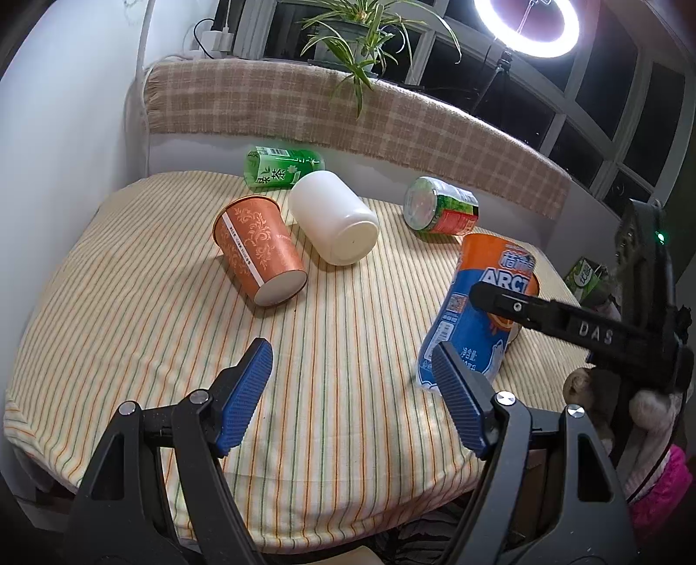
Input: How far apart are the surface at (500, 218) and the surface at (353, 357) in real space, point to point?
Output: 497 millimetres
Input: Is the distance from the camera to the white cup at (333, 215) greater than the distance to the orange patterned cup at (259, 250)? Reply YES or NO.
Output: YES
Input: How much distance separates the camera from the green cup at (281, 167)?
Output: 349 millimetres
Input: depth check: the surface at (490, 122) beyond the green-red cup at (442, 204)? Reply YES or NO.
Output: YES
Input: Let me know the depth of the plaid-covered ledge at (305, 109).
Output: 353 millimetres
Input: From the camera, how far is the surface at (189, 96)?
Output: 301 millimetres
Input: Okay, the surface at (235, 450) versus the surface at (493, 157): which one's closer to the camera?
Output: The surface at (235, 450)
Input: How far apart are the orange patterned cup at (259, 250) and the white cup at (333, 215) in real space, point to point?
Output: 82 millimetres
